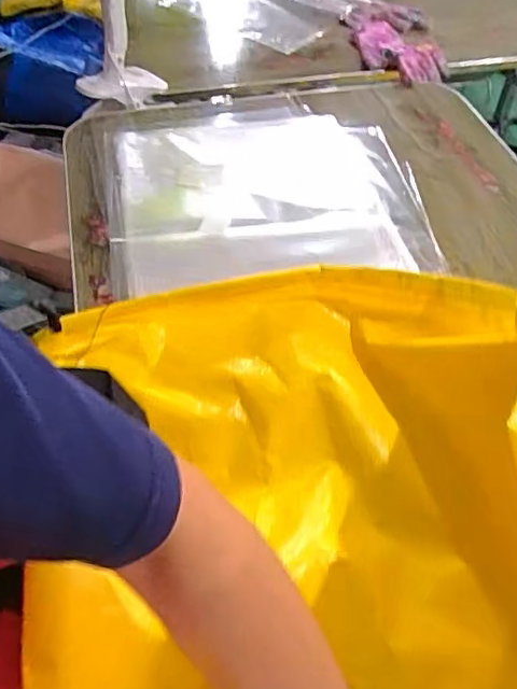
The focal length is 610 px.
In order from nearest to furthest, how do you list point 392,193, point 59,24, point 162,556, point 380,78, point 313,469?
point 162,556 < point 313,469 < point 392,193 < point 380,78 < point 59,24

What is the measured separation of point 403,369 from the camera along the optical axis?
21.76 inches

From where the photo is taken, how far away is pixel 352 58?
98.1cm

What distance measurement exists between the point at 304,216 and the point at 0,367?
20.48 inches

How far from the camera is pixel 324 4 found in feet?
3.600

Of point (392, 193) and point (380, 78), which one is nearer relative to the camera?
point (392, 193)

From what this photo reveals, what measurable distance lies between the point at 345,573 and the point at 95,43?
2.001 meters

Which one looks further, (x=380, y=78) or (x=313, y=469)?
(x=380, y=78)

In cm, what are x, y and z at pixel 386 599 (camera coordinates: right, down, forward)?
(9.1, 18.0, 45.7)

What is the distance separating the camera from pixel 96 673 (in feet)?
1.300

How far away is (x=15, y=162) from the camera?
4.386 ft

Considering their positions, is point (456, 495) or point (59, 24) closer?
point (456, 495)

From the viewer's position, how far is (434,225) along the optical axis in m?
0.774

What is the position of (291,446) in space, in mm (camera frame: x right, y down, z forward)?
(28, 85, 533)

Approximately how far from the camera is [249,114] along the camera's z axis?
34.26 inches

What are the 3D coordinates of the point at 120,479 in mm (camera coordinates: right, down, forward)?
(-66, 63, 294)

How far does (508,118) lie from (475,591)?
1.499 m

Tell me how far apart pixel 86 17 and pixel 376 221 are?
1694 millimetres

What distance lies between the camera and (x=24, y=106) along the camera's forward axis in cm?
141.6

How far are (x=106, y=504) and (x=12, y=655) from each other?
0.795ft

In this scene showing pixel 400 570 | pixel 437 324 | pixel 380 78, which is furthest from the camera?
pixel 380 78

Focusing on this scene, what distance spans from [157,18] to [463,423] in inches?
36.06

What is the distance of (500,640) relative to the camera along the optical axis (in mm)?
457
